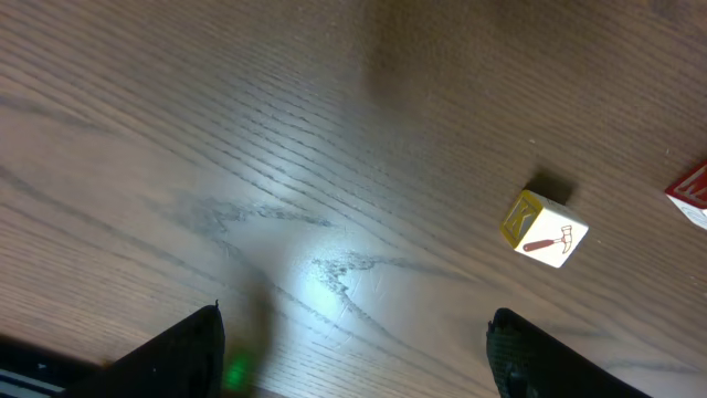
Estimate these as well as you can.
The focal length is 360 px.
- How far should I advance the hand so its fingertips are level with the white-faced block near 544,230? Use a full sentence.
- Measured along the approach axis, the fingertips are short of the white-faced block near 544,230 by 10.0 cm.
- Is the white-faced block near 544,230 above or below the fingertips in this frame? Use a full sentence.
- In the frame, the white-faced block near 544,230 is above the fingertips.
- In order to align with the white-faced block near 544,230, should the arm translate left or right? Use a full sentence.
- Relative to the end effector, the white-faced block near 544,230 falls on the right.
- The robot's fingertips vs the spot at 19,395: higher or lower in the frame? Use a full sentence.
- The robot's fingertips are higher in the frame.
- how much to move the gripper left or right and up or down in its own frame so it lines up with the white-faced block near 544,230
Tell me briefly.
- You'd move 10.5 cm to the right and 3.0 cm down.
